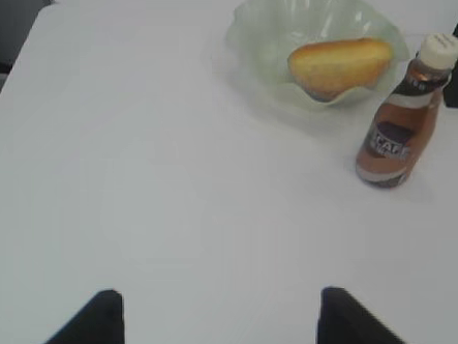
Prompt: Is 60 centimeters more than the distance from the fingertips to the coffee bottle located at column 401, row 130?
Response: yes

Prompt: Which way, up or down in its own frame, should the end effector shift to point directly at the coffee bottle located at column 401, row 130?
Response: down

